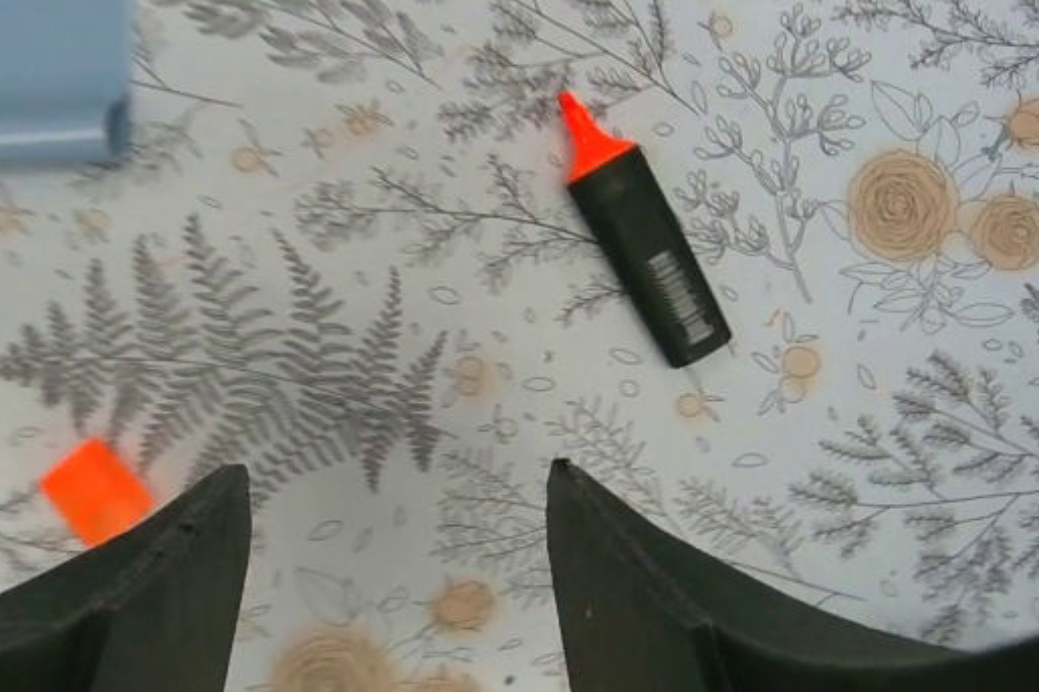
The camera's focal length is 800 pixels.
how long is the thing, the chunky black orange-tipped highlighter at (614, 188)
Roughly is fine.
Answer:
approx. 10 centimeters
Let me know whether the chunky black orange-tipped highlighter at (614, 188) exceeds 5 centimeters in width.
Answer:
no
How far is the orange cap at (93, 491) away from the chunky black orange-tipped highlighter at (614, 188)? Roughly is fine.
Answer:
approx. 20 centimeters
